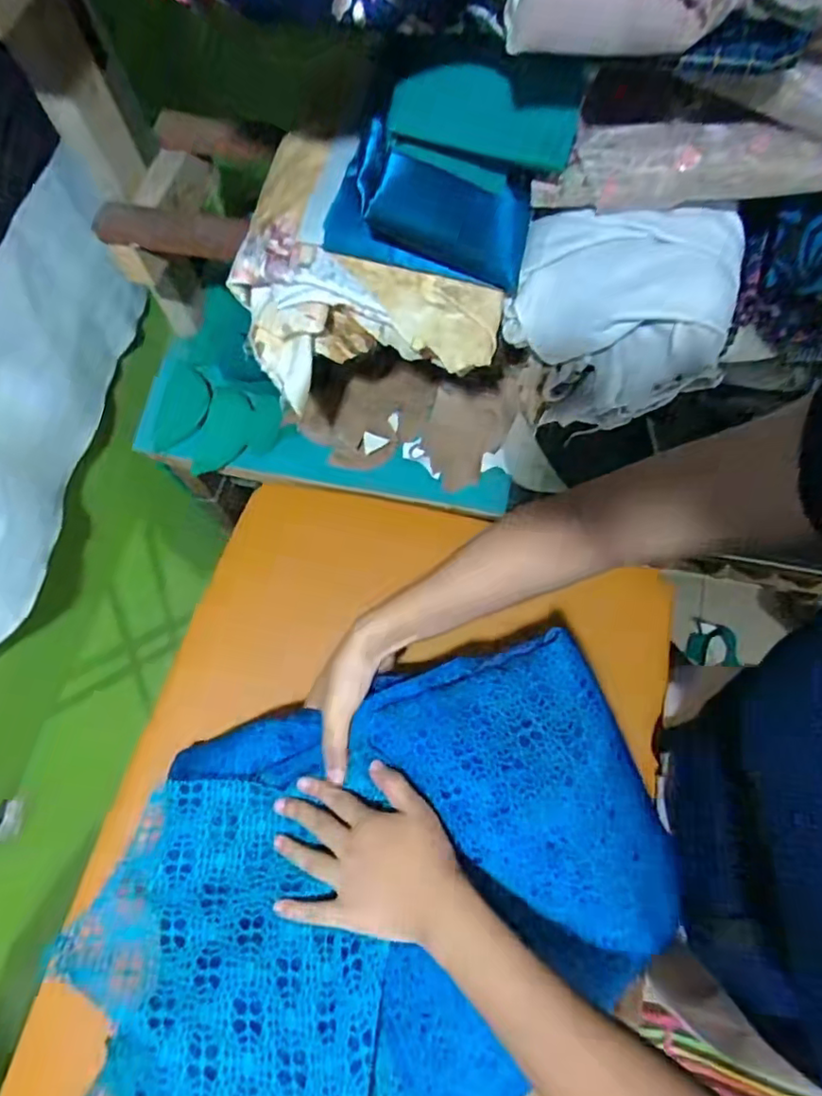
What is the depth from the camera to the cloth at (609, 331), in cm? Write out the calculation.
Edges: (502, 319), (733, 318)
Physical size across the line of sight: about 20.5 cm
Size in the image = sqrt((733 - 502)^2 + (319 - 318)^2) = 231 px
Focal length: about 600 px
Depth = focal length * physical size / size in the image = 600 * 20.5 / 231 = 53.2 cm
